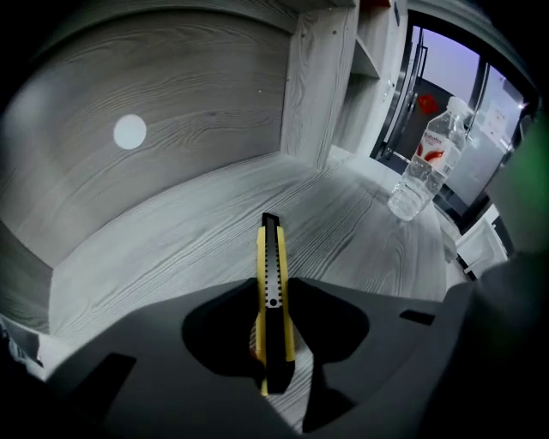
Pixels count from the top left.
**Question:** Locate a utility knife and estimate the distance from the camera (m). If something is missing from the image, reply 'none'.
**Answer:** [270, 249], 0.118 m

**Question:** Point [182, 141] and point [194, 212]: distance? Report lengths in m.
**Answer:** 0.126

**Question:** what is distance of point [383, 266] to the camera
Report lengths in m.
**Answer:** 0.133

